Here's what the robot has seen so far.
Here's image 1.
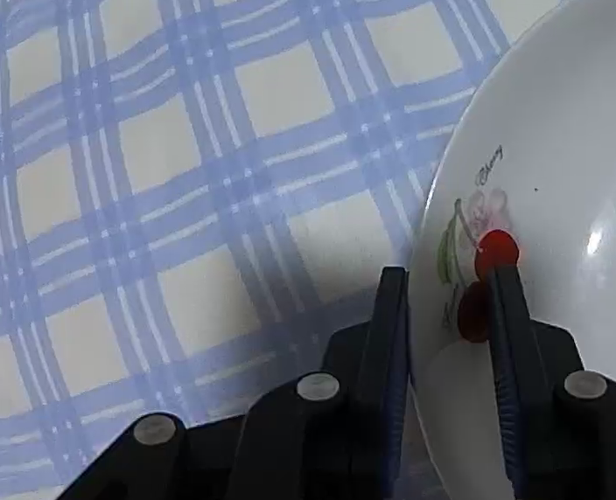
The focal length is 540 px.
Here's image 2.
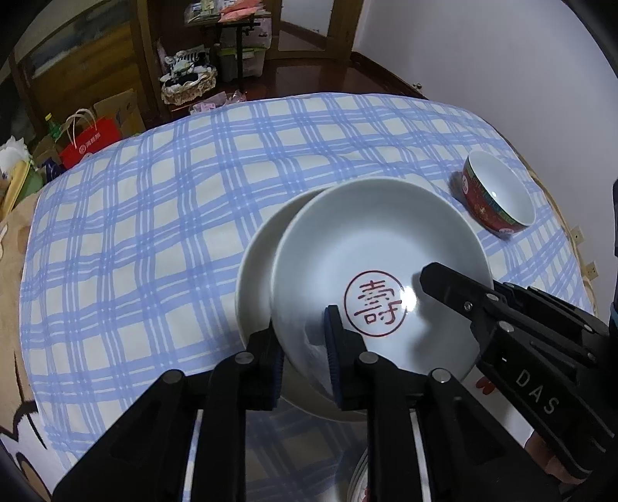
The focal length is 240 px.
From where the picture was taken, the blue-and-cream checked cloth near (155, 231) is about 187 millimetres away.
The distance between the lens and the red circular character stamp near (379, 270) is 140 millimetres.
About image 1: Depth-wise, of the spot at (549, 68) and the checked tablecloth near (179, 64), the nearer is the spot at (549, 68).
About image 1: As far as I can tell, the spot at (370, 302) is 170 millimetres from the camera.
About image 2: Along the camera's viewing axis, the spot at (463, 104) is 955 millimetres out.
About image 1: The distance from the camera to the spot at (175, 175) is 183 millimetres.
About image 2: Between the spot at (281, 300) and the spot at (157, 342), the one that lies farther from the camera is the spot at (157, 342).
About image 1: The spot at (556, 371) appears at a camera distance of 80 millimetres.
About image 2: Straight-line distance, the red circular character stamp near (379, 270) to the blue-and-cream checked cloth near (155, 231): 191 millimetres.
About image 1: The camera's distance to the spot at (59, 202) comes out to 187 millimetres.
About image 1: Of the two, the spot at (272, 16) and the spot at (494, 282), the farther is the spot at (272, 16).
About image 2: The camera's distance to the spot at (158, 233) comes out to 186 millimetres.
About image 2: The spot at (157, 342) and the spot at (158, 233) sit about 97 millimetres from each other.
